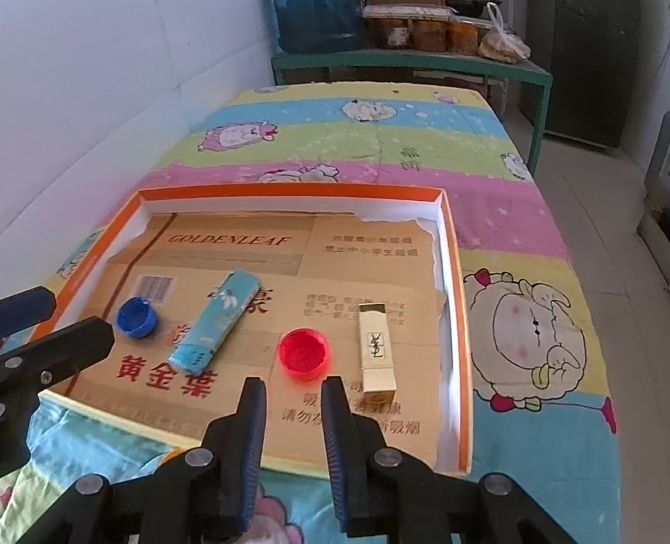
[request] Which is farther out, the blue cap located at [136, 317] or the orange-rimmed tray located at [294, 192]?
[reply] the orange-rimmed tray
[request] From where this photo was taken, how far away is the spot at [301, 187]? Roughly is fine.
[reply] 31 cm
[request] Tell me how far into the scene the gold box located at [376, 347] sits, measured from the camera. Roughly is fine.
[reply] 20 cm
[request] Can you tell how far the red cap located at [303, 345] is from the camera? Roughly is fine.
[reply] 22 cm
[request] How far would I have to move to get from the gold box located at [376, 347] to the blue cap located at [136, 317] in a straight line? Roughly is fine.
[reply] 17 cm
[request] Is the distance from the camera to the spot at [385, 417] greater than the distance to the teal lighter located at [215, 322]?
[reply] no
